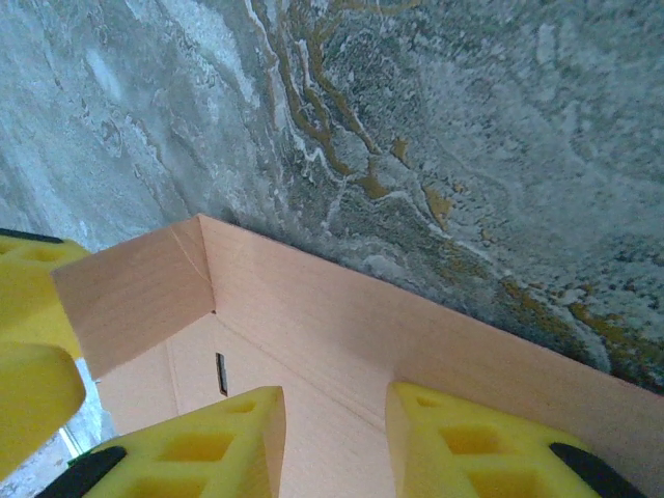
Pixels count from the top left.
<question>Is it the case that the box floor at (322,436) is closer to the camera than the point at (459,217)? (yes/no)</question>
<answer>No</answer>
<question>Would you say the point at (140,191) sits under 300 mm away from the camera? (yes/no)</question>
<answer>Yes</answer>
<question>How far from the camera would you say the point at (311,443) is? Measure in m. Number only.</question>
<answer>0.129</answer>
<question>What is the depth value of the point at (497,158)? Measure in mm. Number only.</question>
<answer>65</answer>
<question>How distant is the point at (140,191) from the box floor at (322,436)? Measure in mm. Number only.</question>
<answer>121</answer>
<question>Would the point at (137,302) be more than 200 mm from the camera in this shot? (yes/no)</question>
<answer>No</answer>
